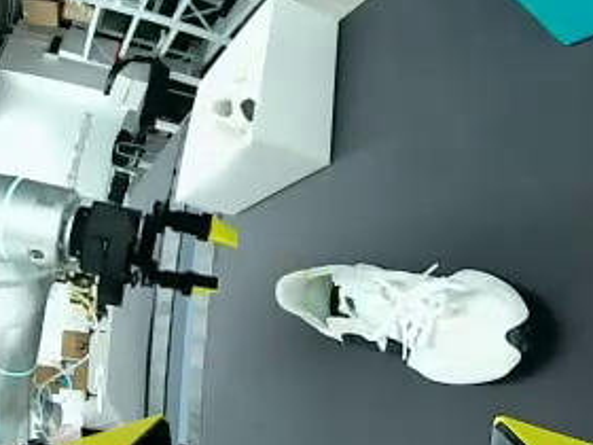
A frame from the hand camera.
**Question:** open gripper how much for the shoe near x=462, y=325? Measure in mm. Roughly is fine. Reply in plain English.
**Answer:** I'd estimate 84 mm.

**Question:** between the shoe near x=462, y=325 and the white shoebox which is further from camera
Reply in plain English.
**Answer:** That's the white shoebox.

